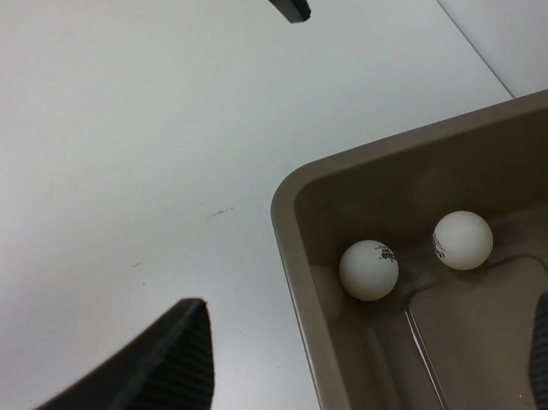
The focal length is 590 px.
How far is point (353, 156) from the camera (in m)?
0.361
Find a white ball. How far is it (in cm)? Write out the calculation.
Position in the image: (369, 268)
Edge pixels: (368, 240), (368, 300)
Size in the image = 300 − 240 = 60 px
Physical size ≈ 3.8 cm
Depth = focal length × physical size / size in the image = 590 × 3.8 / 60 = 37.4 cm
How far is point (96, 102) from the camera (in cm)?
55.1
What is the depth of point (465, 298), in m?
0.393
